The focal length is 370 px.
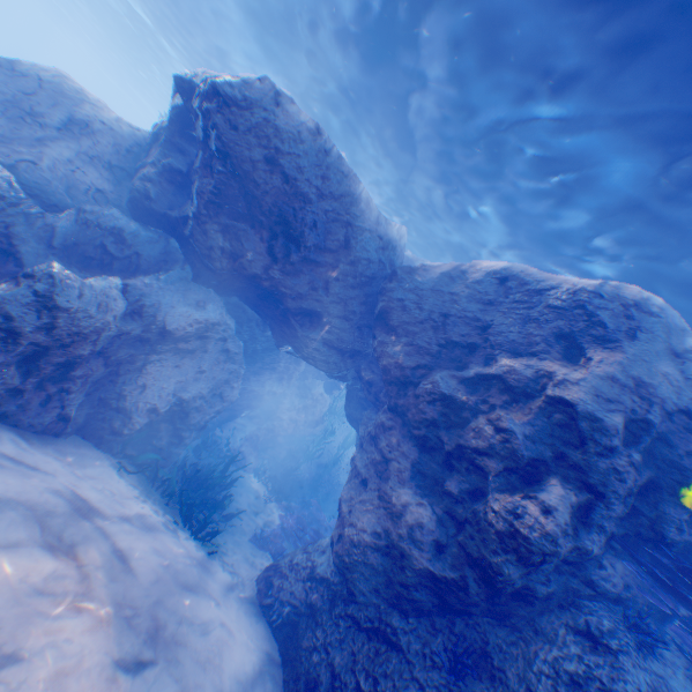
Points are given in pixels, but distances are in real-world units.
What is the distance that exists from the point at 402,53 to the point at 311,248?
6689 mm

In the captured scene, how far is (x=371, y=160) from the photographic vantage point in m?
16.2

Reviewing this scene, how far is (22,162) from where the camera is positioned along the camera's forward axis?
22.8 feet

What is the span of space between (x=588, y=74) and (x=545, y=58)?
903 mm

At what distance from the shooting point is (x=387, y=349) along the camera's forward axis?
25.2ft

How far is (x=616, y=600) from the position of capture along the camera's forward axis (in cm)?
533

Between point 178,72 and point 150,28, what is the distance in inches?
141

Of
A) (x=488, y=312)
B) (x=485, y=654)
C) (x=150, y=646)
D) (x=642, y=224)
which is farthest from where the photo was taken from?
(x=642, y=224)

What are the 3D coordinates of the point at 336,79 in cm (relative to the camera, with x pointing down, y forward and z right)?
(-939, 1311, -31)

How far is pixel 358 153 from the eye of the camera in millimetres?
16517

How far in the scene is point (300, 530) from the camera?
37.7ft

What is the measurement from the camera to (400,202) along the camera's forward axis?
1751 cm

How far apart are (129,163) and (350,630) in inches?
414

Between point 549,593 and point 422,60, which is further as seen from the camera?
point 422,60

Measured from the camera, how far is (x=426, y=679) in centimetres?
503

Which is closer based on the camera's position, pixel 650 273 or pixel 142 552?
pixel 142 552

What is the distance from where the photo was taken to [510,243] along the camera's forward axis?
43.9 feet

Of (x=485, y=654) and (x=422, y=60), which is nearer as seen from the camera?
(x=485, y=654)

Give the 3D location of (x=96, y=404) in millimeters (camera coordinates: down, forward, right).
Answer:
(1150, 7280, -4840)

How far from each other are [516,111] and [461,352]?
612 cm

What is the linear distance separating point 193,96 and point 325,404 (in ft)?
41.6

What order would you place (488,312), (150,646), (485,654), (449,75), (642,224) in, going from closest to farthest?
1. (150,646)
2. (485,654)
3. (488,312)
4. (642,224)
5. (449,75)

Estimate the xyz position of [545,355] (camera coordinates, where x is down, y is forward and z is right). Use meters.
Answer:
(0.16, 6.22, 3.41)
